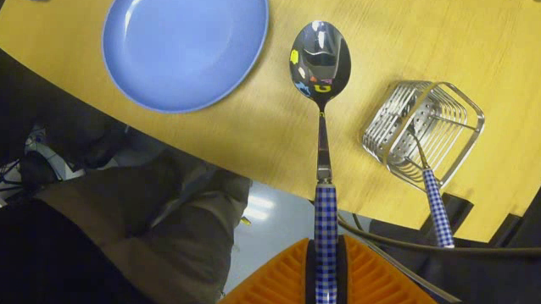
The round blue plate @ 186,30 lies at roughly 11.2in from the camera.
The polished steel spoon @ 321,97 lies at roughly 6.7in from the camera.
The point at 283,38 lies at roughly 11.4in from the camera.
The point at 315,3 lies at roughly 10.7in from the camera.
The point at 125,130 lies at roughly 31.8in from the camera.
